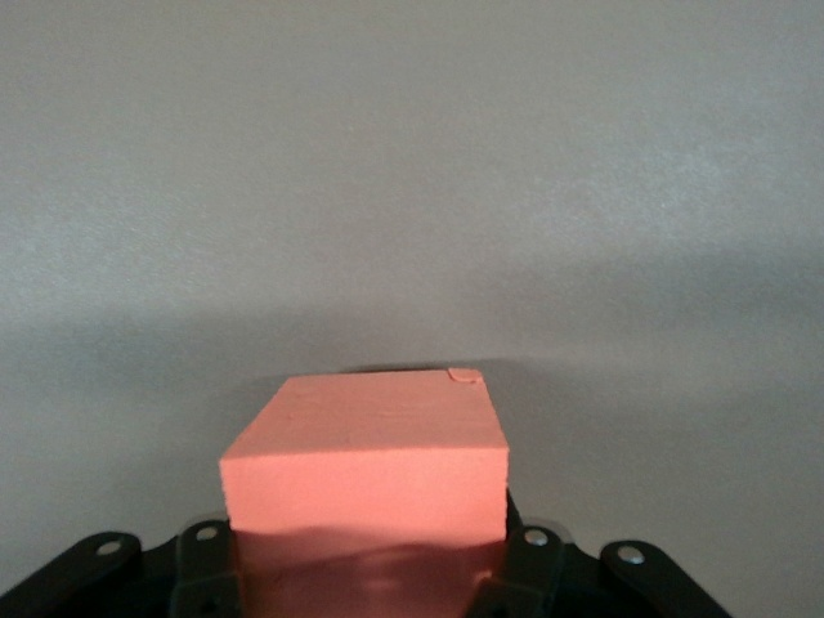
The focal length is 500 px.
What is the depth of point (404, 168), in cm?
17.9
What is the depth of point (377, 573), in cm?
10.9
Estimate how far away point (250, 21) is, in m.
0.175
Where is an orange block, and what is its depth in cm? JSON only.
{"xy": [365, 482], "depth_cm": 10.5}
